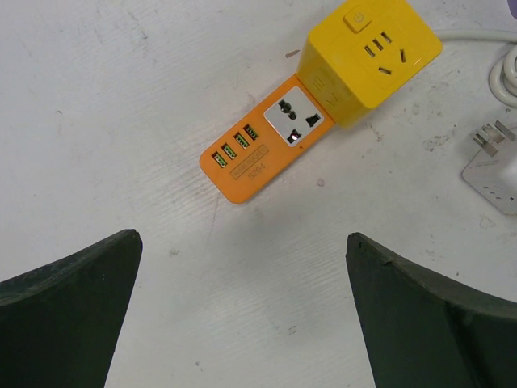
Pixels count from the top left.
Would moving the gripper left in the camera's view bring it closer to the yellow cube adapter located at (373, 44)?

no

If this photo were rotated a quarter turn clockwise, which part would the yellow cube adapter end up in, top or bottom?

bottom

